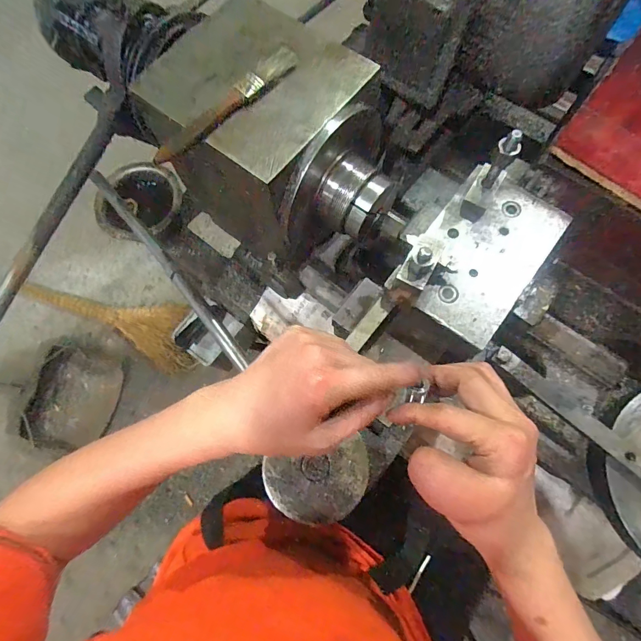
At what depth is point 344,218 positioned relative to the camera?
374mm

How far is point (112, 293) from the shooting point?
1.510m

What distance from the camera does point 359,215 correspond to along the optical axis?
1.203 ft

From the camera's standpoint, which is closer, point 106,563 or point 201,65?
point 201,65

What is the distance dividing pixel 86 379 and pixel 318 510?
129.1cm

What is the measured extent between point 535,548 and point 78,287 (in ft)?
5.606

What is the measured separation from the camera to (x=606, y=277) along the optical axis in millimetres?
565

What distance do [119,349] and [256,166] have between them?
1.223m

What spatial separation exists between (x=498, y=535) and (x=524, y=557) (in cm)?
2.6

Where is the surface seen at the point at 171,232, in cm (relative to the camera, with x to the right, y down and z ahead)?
(-24.7, -14.6, 63.9)

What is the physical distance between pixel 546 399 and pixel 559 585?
0.639 feet

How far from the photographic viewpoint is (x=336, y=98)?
0.339 m

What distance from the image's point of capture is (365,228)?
19.72 inches

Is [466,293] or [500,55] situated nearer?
[466,293]

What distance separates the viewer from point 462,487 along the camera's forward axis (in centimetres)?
22.8

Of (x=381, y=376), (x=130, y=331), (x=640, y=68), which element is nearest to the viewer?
(x=381, y=376)

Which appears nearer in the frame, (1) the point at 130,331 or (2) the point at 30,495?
(2) the point at 30,495

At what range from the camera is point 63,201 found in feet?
1.389

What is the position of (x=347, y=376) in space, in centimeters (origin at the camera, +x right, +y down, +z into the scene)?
(1.6, 3.2, 22.4)

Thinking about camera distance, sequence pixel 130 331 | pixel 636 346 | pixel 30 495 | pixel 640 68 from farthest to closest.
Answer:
pixel 130 331, pixel 636 346, pixel 640 68, pixel 30 495

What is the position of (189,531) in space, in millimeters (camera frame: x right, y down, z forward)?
(-168, 271, 495)

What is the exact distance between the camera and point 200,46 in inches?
14.11

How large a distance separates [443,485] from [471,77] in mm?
493
